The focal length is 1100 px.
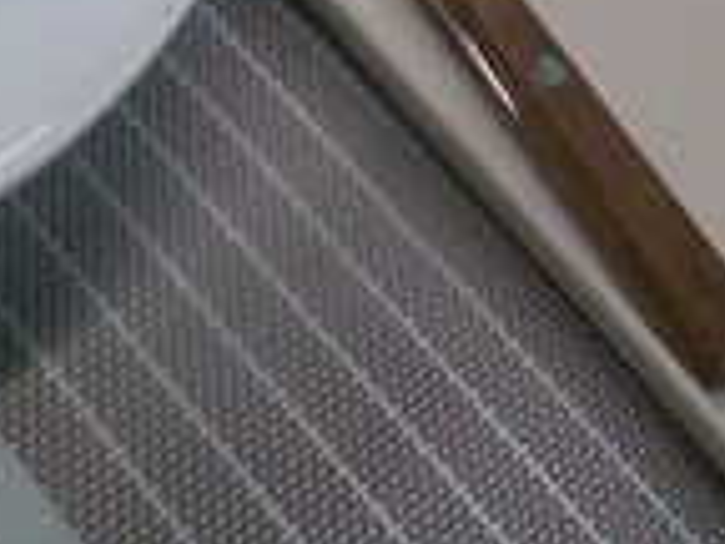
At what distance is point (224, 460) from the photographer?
0.536 ft

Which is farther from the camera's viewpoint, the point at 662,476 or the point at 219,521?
the point at 662,476

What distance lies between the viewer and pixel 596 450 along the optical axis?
0.594 ft

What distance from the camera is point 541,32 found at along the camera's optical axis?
7.86 inches

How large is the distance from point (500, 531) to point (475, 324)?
0.115ft

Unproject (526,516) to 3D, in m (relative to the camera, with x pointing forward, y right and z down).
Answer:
(0.173, 0.025, 0.038)

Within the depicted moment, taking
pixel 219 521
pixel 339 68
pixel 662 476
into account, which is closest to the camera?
pixel 219 521

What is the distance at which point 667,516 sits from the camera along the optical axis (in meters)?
0.18

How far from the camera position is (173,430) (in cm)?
16.3

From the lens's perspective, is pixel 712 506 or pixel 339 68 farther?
pixel 339 68

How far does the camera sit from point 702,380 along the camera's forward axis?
0.18 m

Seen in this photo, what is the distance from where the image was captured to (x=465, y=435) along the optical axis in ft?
0.58

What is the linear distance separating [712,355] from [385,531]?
0.203 feet

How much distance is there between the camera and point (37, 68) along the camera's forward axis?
0.15 metres

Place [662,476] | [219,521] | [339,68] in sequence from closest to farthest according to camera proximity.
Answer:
1. [219,521]
2. [662,476]
3. [339,68]

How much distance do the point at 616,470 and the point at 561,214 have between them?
4.5cm

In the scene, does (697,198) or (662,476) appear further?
(697,198)

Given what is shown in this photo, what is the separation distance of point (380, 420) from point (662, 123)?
0.09 m

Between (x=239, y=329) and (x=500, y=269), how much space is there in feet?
0.16

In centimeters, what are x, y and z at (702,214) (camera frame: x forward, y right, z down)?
(20.7, 6.3, -1.1)

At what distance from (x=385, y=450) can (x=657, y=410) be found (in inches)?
1.95

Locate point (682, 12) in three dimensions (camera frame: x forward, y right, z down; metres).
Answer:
(0.228, 0.065, -0.053)

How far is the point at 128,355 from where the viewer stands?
16.7 centimetres
